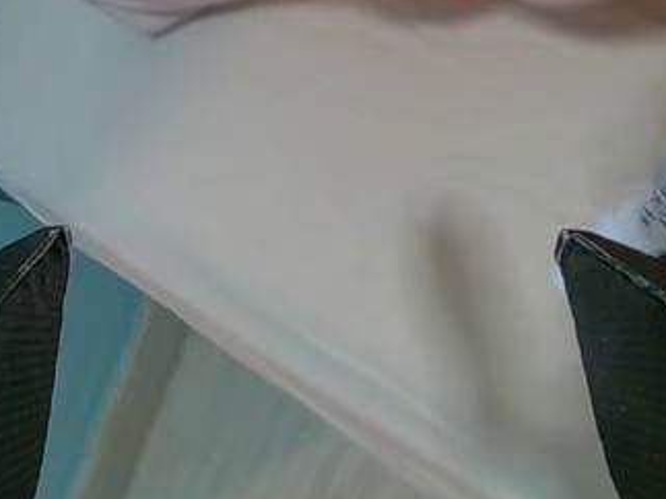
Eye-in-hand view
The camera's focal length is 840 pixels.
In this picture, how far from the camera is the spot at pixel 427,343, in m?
0.284 m.
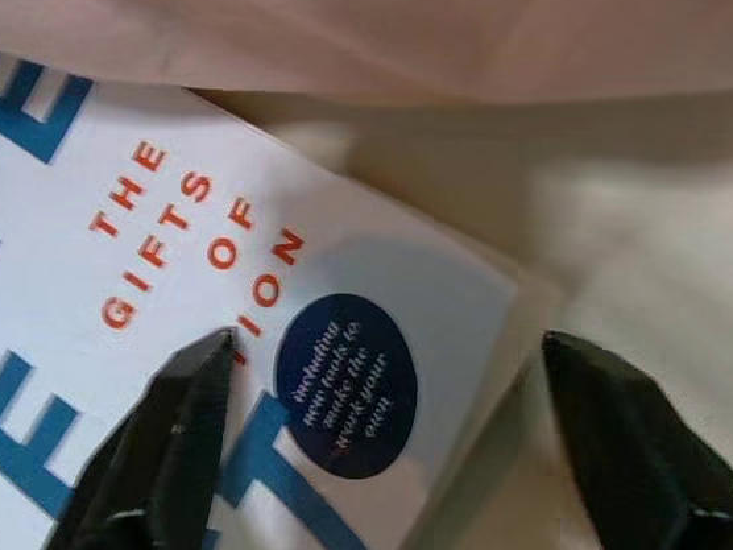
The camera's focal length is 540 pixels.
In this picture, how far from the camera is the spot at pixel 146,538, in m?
0.068 m.
